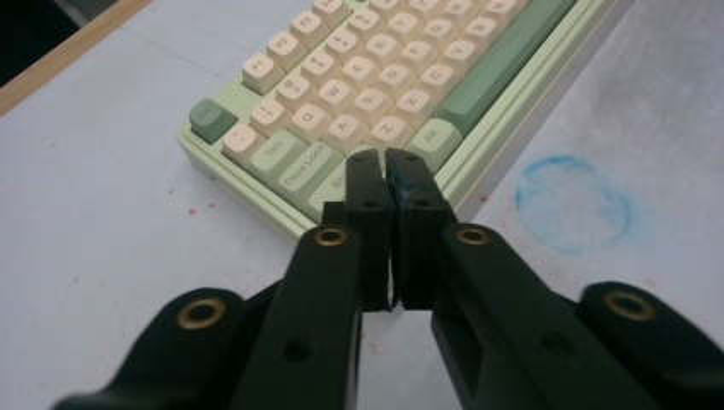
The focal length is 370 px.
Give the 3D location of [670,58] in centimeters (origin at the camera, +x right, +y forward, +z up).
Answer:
(15.6, 18.6, 7.5)

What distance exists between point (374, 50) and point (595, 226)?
0.133 meters

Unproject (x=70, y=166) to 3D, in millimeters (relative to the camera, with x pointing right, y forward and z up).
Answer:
(-199, 249, 28)

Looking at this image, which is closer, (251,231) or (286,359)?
(286,359)

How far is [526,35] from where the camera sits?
0.583 feet

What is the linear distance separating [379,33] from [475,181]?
0.100 m

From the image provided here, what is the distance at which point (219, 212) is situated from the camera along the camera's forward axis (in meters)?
0.201

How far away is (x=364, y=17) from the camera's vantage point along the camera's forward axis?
20.1 cm

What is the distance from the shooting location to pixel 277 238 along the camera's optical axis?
0.185 meters

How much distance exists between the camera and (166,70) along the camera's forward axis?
11.06 inches

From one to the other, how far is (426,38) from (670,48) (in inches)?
4.96

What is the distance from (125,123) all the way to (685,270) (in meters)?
0.326

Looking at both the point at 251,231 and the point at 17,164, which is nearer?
the point at 251,231

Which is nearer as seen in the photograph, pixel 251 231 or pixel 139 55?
pixel 251 231

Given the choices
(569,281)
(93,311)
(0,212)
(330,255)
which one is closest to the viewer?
(330,255)

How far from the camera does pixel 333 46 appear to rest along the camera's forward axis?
0.194m

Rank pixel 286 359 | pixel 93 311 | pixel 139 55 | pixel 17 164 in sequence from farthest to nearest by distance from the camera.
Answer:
pixel 139 55, pixel 17 164, pixel 93 311, pixel 286 359

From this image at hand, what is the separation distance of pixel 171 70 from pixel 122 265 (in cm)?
15.9

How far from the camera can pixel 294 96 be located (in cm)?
18.4

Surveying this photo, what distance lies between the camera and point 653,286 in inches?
5.44

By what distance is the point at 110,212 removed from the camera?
0.718ft

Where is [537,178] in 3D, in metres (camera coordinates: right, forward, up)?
(0.081, 0.171, 0.013)

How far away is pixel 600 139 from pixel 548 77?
0.127 ft
